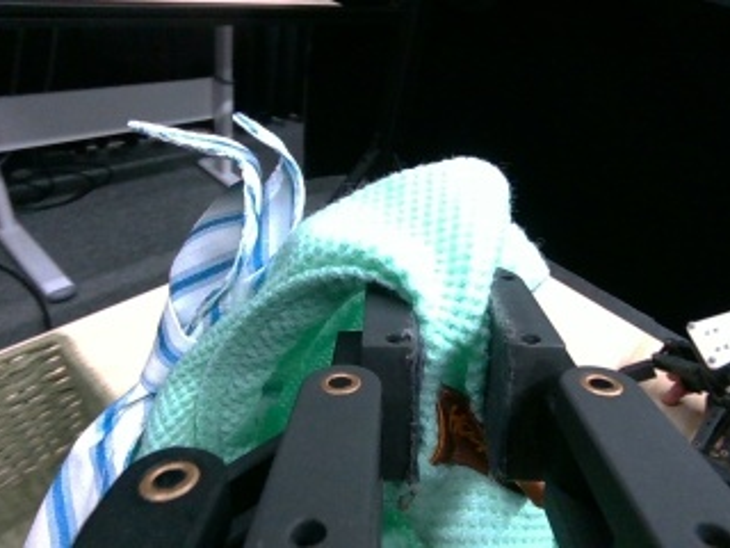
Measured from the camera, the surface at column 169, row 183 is 1.95 metres away.
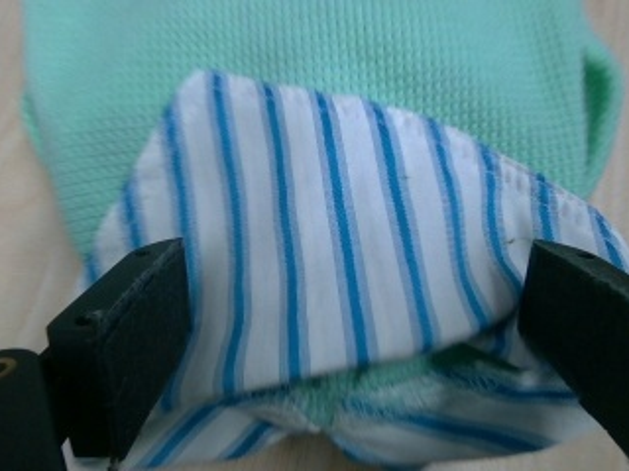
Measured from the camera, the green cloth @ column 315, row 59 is 0.11 metres away.
